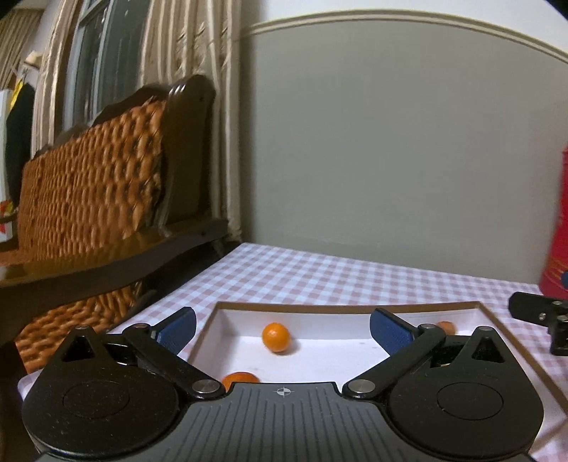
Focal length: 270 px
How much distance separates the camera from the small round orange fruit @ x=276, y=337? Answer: 25.5 cm
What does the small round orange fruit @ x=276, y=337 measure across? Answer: 3.1 cm
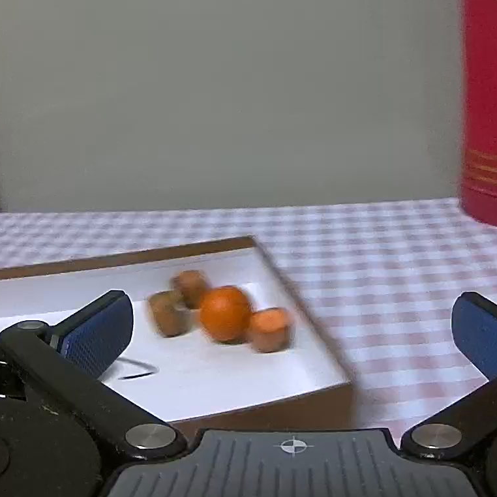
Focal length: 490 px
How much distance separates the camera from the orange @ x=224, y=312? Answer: 32.1 cm
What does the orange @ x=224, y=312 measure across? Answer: 3.7 cm
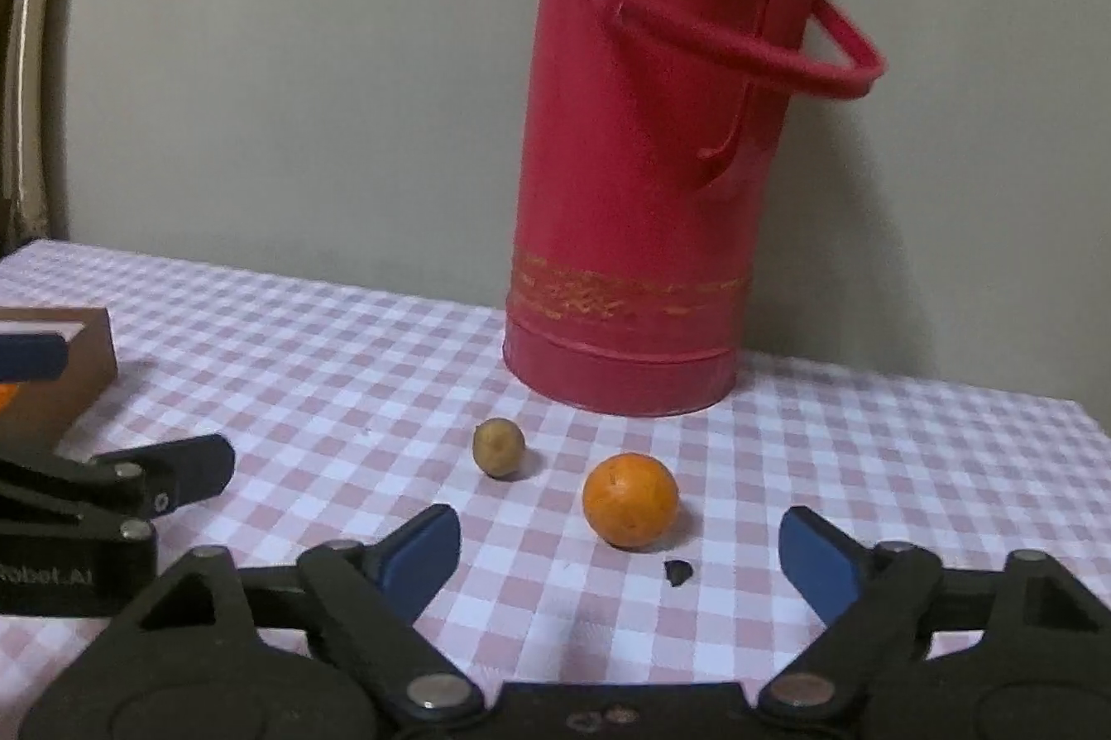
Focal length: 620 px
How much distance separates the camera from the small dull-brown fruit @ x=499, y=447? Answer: 26.9 cm
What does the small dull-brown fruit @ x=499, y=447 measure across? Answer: 2.6 cm
